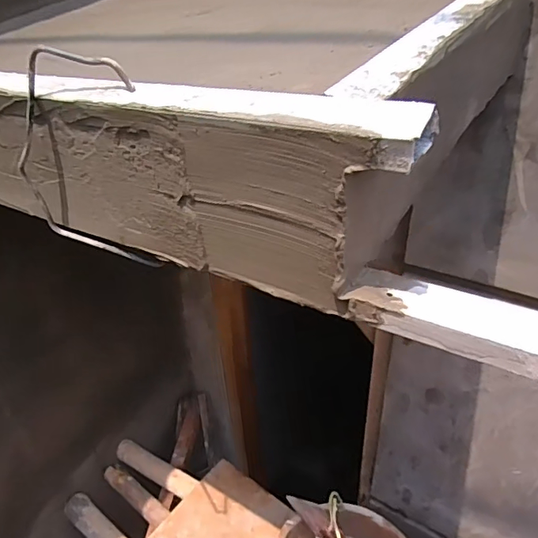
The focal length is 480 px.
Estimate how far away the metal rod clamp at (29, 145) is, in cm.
39.4
